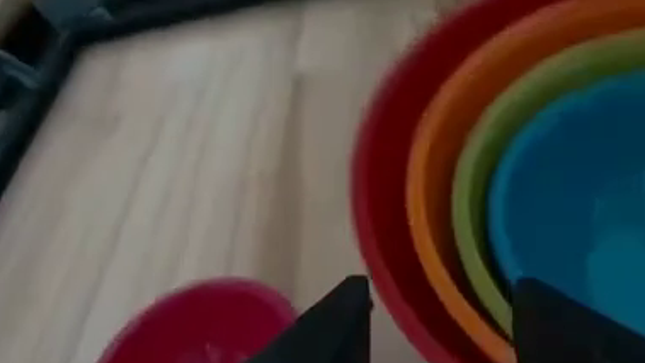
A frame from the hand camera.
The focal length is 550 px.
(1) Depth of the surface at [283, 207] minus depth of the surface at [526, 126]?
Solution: The distance from the camera to the surface at [283, 207] minus the distance to the surface at [526, 126] comes out to 13.0 centimeters.
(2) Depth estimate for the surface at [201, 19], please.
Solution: Measured from the camera, the surface at [201, 19] is 58.6 centimeters away.
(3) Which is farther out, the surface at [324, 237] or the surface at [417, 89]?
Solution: Between the surface at [324, 237] and the surface at [417, 89], the greater distance from the camera belongs to the surface at [324, 237].
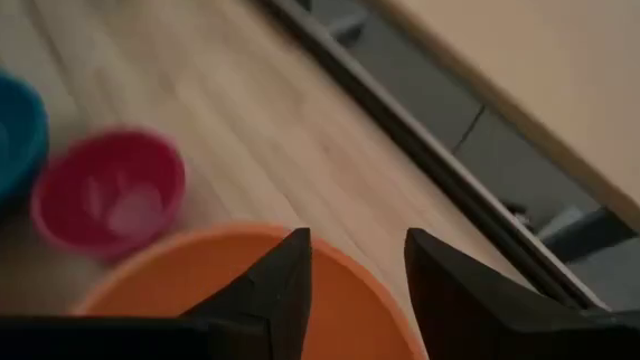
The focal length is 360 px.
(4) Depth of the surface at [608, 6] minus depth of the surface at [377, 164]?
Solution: The distance from the camera to the surface at [608, 6] minus the distance to the surface at [377, 164] comes out to 8.0 centimeters.
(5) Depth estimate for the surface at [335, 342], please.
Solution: Measured from the camera, the surface at [335, 342] is 27.1 centimeters away.
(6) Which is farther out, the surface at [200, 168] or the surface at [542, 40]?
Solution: Between the surface at [200, 168] and the surface at [542, 40], the greater distance from the camera belongs to the surface at [542, 40].
